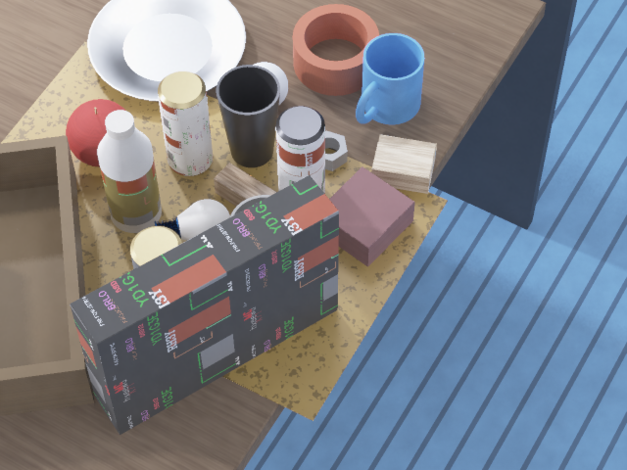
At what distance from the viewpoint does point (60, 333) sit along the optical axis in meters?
1.646

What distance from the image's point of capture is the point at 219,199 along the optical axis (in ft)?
5.730

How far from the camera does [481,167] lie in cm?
239.2

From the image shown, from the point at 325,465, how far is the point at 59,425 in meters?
0.712

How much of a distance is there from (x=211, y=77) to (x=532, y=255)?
0.795 metres

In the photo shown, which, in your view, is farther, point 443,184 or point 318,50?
point 443,184

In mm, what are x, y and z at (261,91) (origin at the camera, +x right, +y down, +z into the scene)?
(-60, -163, 1735)

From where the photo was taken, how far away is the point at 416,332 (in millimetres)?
2351

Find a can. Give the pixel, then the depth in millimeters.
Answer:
(301, 146), 1629 millimeters

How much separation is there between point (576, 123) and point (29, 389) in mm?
1300

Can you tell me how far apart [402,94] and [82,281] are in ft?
1.394

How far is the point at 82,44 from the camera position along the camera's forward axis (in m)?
1.876

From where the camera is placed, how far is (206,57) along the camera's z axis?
6.097 ft

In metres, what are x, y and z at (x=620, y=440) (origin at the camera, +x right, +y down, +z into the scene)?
(0.453, 0.303, 2.248)

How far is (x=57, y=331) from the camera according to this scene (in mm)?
1648

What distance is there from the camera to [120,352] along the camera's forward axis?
1.458 m

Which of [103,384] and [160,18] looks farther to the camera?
[160,18]

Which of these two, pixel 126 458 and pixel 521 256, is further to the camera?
pixel 521 256
